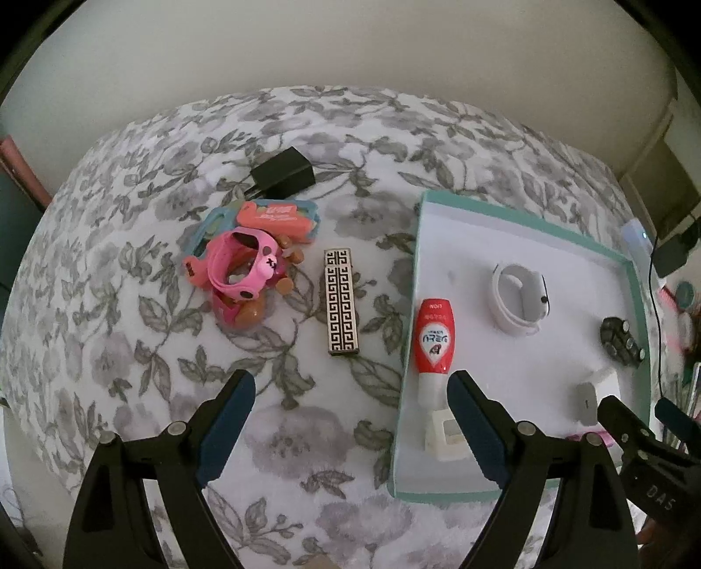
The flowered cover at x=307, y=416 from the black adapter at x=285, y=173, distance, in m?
That's roughly 0.208 metres.
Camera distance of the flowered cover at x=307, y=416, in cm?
17.7 centimetres.
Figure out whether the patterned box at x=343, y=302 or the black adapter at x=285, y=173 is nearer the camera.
The patterned box is closer to the camera.
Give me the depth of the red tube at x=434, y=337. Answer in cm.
Looks like 17.4 centimetres.
